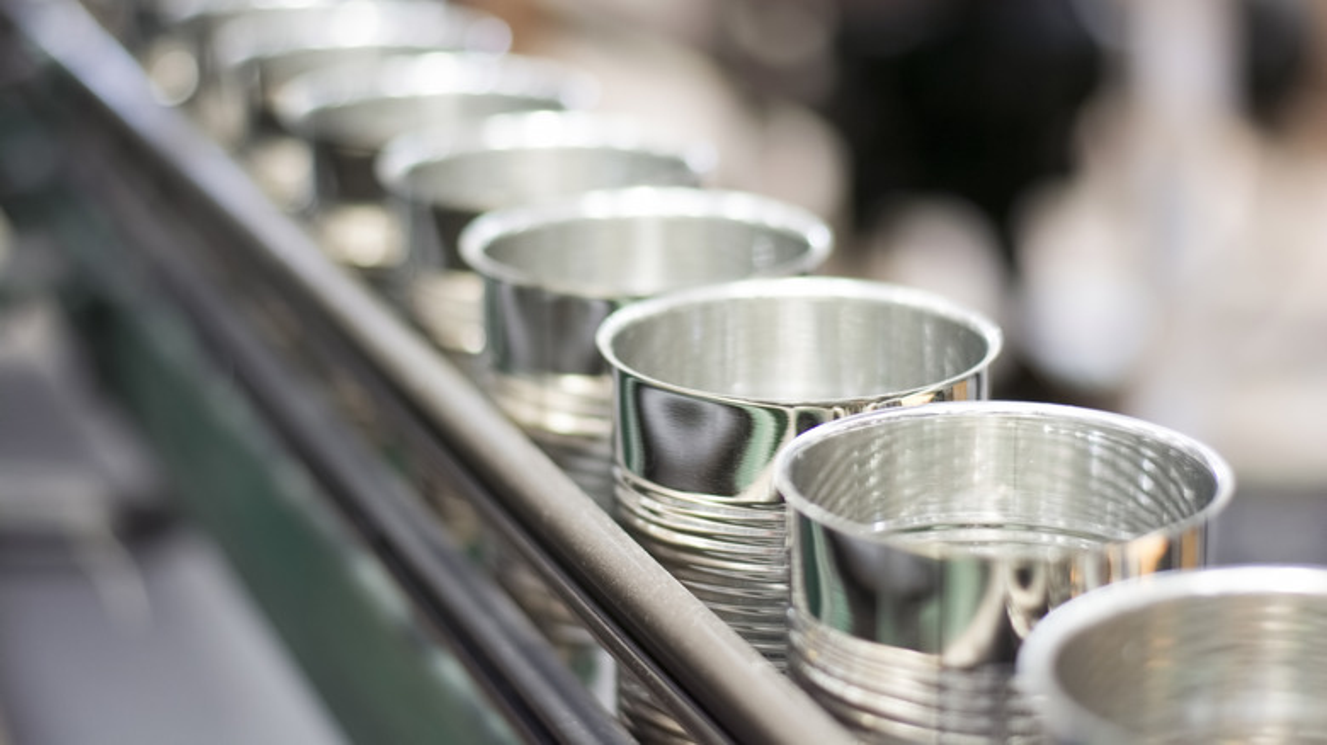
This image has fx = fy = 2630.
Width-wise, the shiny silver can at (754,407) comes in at 69 millimeters.
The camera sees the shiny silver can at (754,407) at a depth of 453 millimeters.
